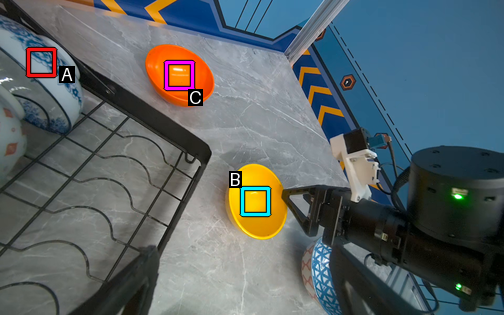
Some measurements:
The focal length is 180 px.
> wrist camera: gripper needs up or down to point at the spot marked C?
Move up in the image.
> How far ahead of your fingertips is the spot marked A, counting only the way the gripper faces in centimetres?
11.8 centimeters forward.
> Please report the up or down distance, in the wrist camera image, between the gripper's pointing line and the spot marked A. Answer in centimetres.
Moving 8.6 centimeters up aligns it.
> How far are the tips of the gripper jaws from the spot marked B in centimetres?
The spot marked B is 22.6 centimeters away.
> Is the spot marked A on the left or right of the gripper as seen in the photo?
Should be left.
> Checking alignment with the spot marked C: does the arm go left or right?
That's left.
